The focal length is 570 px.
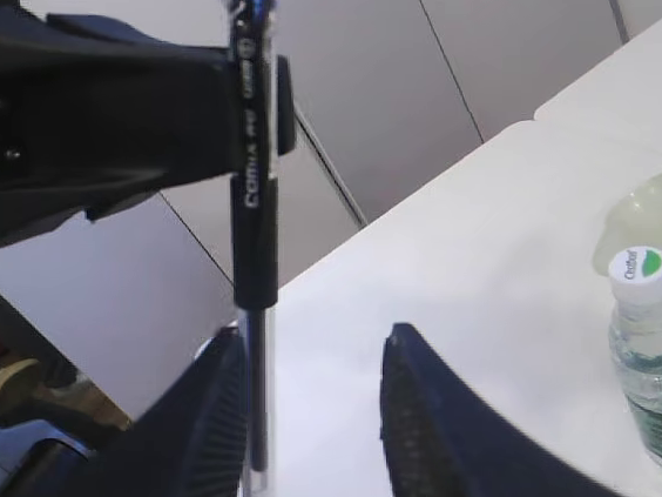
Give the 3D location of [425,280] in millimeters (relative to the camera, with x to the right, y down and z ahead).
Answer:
(115, 38, 707)

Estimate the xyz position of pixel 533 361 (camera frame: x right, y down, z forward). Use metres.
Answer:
(0.184, 0.102, 0.538)

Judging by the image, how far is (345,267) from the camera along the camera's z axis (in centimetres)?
82.2

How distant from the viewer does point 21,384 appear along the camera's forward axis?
1621 millimetres

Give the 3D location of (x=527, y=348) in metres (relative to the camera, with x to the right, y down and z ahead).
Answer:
(0.184, 0.093, 0.553)

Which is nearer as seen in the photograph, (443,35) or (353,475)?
(353,475)

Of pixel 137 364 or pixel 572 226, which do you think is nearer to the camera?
pixel 572 226

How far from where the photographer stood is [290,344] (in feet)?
2.46

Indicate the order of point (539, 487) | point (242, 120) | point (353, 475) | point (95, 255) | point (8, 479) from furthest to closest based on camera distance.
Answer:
1. point (95, 255)
2. point (353, 475)
3. point (8, 479)
4. point (242, 120)
5. point (539, 487)

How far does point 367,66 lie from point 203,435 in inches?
54.52

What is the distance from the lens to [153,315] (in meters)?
1.44

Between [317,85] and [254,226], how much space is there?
1290mm

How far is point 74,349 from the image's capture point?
137.0 cm

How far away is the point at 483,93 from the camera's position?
5.028 feet

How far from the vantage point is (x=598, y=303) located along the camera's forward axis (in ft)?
1.80

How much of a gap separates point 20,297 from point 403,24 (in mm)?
1083

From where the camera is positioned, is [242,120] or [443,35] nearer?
[242,120]

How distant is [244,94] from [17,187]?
2.46 inches

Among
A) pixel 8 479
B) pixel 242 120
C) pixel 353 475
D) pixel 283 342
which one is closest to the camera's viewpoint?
pixel 242 120

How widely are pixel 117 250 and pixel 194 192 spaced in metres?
0.23

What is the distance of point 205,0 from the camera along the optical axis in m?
1.16

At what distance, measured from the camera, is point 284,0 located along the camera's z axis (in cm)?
124.1

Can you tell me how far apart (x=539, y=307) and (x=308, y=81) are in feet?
3.00
